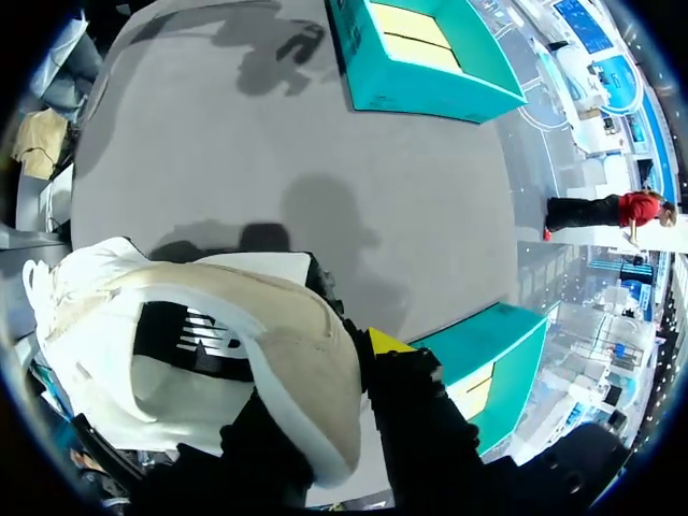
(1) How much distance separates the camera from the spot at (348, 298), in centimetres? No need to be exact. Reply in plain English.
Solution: The z-distance from the camera to the spot at (348, 298) is 34 cm.
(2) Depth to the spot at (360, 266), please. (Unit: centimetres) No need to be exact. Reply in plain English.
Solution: Along the camera's viewing axis, the spot at (360, 266) is 34 cm out.
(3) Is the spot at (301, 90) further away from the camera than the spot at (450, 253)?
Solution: No
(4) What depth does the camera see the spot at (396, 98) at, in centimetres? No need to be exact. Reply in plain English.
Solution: The spot at (396, 98) has a depth from the camera of 29 cm.
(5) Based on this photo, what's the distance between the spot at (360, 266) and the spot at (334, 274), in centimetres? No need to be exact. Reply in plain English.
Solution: A string stretched from the spot at (360, 266) to the spot at (334, 274) would measure 4 cm.
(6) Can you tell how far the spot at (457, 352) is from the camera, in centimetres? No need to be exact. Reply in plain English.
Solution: From the viewpoint of this photo, the spot at (457, 352) is 30 cm away.
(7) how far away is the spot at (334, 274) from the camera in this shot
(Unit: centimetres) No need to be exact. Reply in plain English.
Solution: Measured from the camera, the spot at (334, 274) is 33 cm away.
